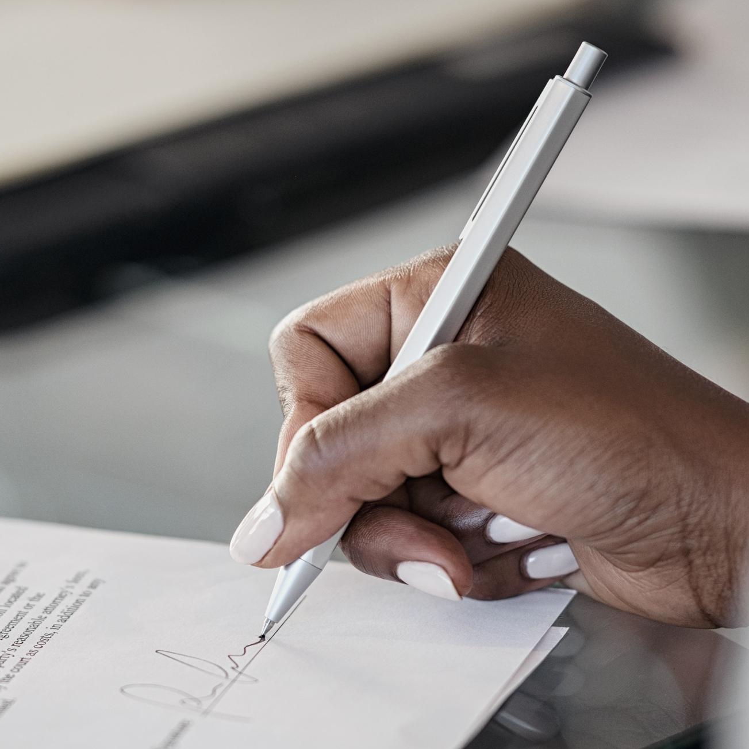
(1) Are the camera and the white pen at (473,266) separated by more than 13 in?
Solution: Yes
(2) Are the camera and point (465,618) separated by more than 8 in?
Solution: Yes
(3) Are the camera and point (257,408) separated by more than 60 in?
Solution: No
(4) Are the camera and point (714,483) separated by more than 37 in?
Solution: No
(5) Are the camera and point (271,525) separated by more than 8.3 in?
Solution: Yes
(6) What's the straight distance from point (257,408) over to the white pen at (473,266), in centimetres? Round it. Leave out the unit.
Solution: 12
